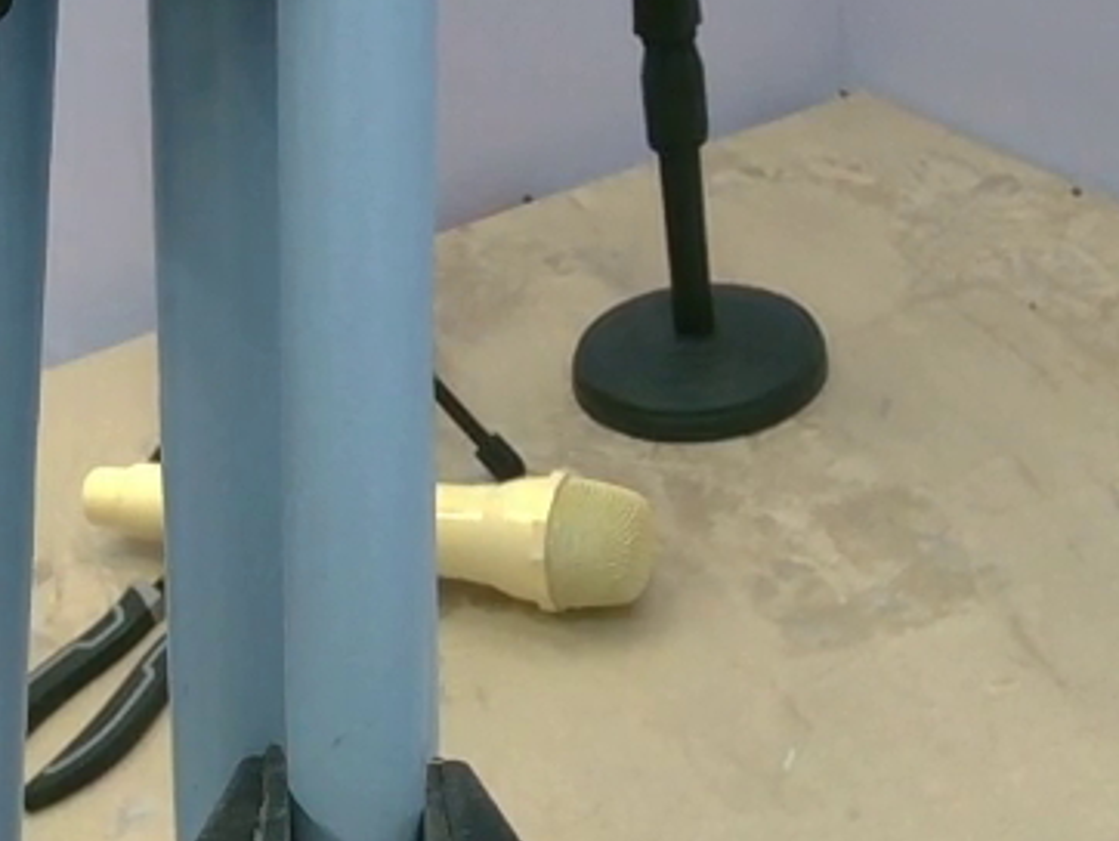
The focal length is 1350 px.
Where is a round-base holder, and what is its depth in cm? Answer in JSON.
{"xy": [672, 384], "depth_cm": 56.4}
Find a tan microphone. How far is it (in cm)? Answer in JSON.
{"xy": [545, 539], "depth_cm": 46.0}
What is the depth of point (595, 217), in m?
0.74
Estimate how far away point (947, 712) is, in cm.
41.6
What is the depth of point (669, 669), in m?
0.46
